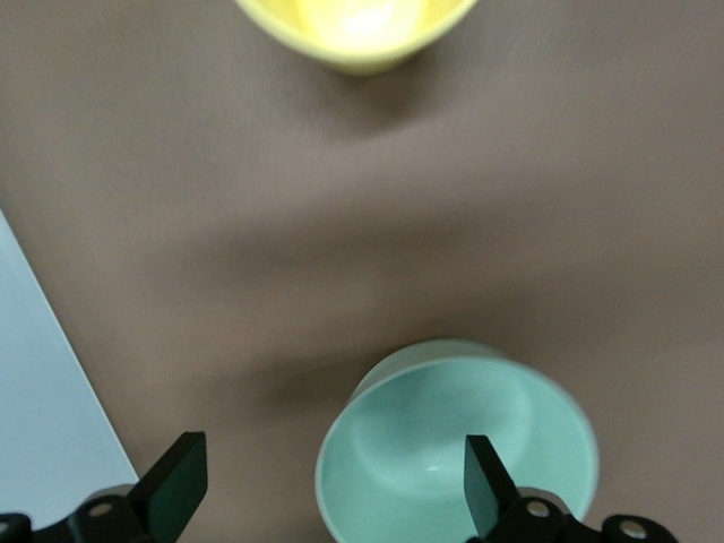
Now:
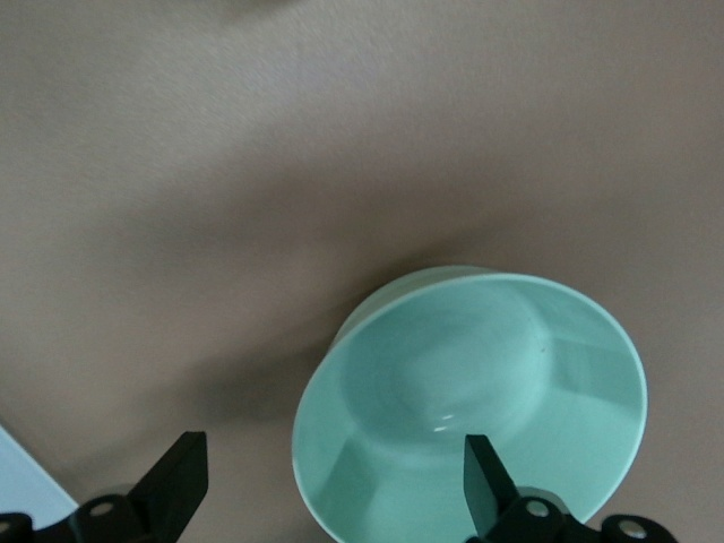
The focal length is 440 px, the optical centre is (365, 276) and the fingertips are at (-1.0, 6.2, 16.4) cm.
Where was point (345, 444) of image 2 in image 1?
[358, 471]
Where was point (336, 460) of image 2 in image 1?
[350, 483]
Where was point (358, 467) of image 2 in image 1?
[365, 492]
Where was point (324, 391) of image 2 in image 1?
[349, 426]
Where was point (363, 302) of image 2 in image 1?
[388, 357]
